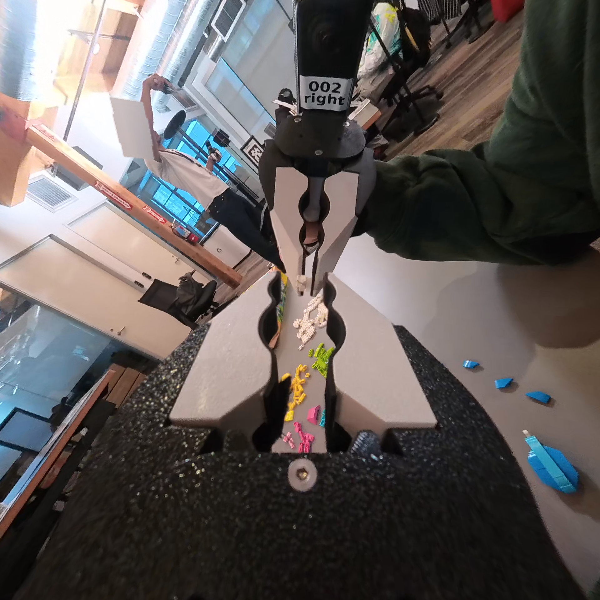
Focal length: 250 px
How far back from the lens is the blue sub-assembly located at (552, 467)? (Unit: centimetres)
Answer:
The blue sub-assembly located at (552, 467) sits about 19.6 centimetres away.
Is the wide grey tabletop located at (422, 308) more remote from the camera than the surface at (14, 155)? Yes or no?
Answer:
no
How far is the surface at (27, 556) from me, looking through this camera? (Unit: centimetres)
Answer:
About 144.0 centimetres.
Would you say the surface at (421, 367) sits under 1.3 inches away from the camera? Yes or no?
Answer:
no
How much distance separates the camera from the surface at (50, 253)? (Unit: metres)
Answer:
3.539 metres, roughly.
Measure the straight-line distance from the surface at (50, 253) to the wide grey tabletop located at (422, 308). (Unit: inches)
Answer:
~192.9 inches
